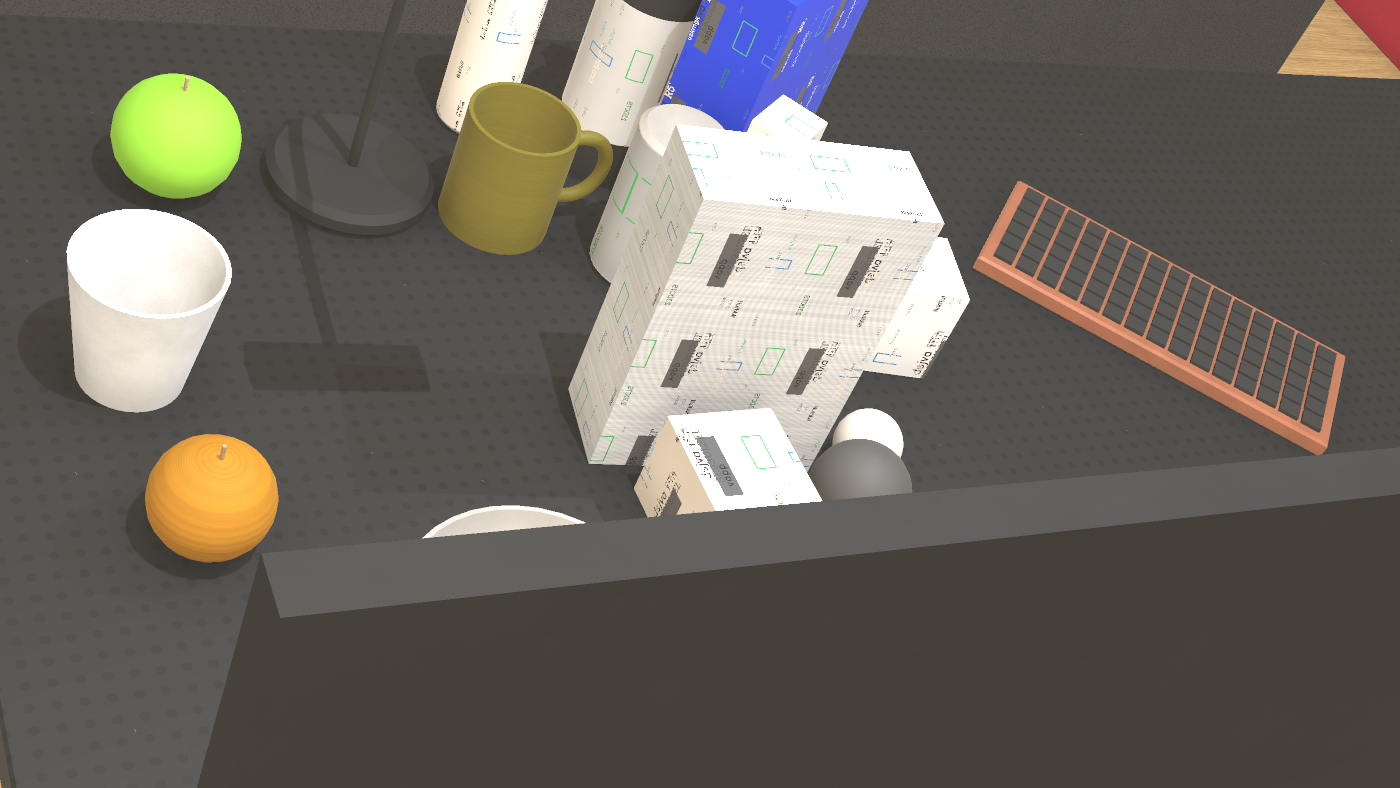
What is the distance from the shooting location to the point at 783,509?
1.749ft

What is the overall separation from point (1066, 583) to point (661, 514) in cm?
55.5

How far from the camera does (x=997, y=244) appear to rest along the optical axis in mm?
1461

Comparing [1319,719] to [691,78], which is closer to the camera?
[1319,719]

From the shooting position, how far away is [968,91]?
5.381ft

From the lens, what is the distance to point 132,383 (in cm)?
104.8

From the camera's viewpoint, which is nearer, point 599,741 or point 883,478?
point 599,741

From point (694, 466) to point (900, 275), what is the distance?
16.6 cm

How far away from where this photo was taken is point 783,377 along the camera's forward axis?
1.147 metres

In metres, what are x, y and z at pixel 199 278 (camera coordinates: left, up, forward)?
(0.288, 0.066, 1.075)

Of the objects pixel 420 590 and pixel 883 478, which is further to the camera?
pixel 883 478

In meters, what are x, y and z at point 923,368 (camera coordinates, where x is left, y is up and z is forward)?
(-0.159, 0.018, 1.326)

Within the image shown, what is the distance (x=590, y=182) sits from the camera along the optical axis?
1306 mm

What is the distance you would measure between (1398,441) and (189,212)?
0.938 m

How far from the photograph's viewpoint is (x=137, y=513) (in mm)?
1022

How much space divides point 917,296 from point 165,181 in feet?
1.633

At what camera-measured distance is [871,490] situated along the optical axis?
45.08 inches
